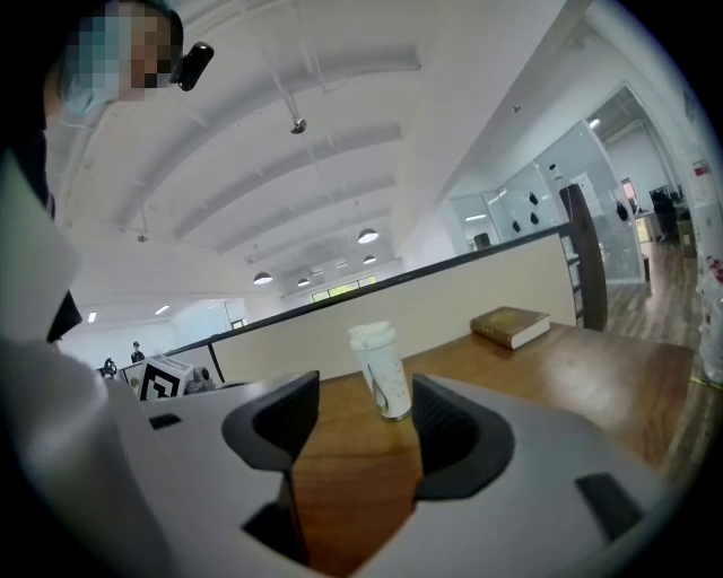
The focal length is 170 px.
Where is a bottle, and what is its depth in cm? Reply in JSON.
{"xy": [384, 371], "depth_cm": 27.1}
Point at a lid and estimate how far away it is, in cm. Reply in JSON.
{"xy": [371, 333], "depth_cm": 27.9}
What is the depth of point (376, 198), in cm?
435.6
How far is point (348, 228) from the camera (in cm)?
527.9
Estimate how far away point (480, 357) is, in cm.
38.8
